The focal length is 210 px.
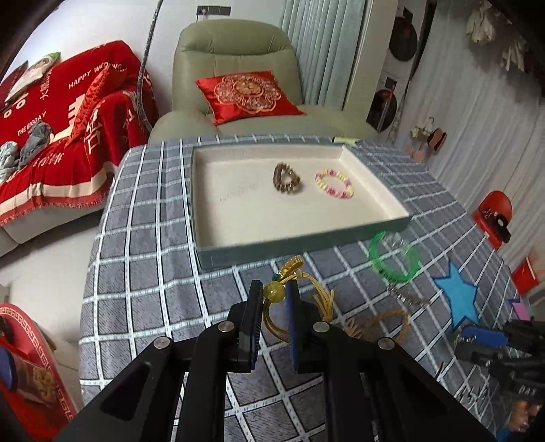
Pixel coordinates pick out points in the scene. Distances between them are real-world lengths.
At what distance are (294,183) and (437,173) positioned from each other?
2.368m

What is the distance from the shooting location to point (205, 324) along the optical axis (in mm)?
163

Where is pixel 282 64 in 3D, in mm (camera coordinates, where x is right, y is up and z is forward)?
(43, 1029, 979)

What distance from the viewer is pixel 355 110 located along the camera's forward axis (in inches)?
45.56

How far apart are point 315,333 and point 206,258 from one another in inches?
5.30

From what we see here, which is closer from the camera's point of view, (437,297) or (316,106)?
(437,297)

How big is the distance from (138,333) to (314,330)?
16.2cm

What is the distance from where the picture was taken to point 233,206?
0.260m

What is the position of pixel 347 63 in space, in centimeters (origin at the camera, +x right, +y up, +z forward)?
(42.3, 98.8, 87.5)

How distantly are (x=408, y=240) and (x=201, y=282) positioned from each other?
28.6cm

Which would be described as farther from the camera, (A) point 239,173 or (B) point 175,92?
(B) point 175,92

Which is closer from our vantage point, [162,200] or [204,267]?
[204,267]

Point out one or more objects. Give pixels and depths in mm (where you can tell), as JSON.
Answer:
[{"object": "yellow cord bracelet", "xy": [275, 292]}, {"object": "tray", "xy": [307, 240], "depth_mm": 210}, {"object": "checked cloth", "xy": [143, 272], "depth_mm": 184}]

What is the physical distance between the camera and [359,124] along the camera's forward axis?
849 mm

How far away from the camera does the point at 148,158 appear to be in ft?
1.054

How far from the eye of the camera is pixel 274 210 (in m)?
0.265

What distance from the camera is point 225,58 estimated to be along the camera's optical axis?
83.9 cm

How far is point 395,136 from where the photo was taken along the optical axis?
2027mm
